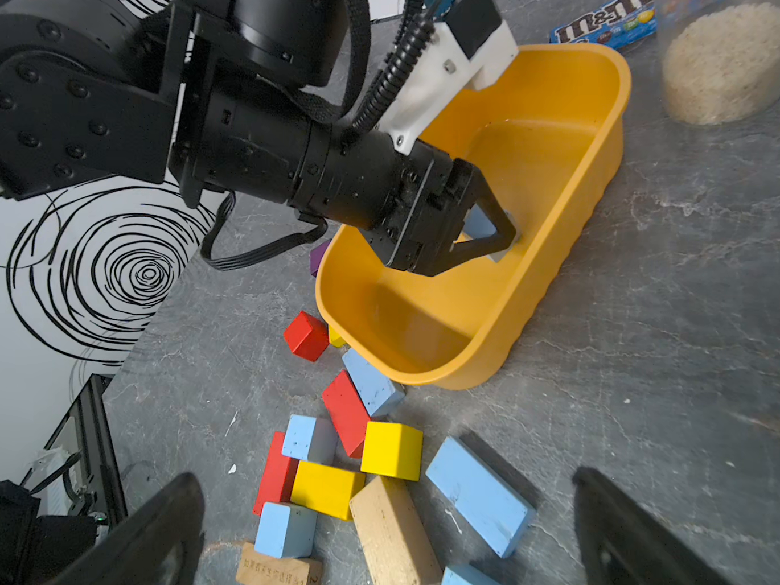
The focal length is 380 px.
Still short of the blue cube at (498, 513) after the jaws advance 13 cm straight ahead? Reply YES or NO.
NO.
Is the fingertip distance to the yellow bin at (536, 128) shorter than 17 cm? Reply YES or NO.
NO.
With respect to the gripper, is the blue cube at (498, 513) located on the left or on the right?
right
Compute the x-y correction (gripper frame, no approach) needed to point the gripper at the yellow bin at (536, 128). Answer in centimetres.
right by 12.6 and up by 4.3
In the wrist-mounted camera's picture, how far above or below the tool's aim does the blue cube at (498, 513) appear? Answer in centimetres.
down by 12.0
